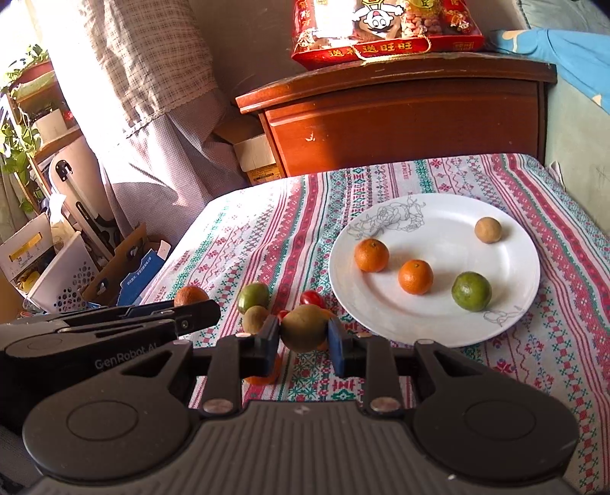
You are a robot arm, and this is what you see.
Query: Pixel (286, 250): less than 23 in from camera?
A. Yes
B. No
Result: A. Yes
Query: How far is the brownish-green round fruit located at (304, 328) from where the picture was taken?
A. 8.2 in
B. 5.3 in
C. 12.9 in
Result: B. 5.3 in
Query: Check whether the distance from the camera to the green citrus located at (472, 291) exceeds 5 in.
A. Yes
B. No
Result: A. Yes
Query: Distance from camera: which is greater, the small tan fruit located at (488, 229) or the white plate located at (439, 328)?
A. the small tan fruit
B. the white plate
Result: A. the small tan fruit
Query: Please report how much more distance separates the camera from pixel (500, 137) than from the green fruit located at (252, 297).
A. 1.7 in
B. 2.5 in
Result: B. 2.5 in
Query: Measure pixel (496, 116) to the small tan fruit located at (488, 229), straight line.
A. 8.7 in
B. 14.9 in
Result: A. 8.7 in
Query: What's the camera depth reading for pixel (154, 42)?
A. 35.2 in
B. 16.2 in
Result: B. 16.2 in
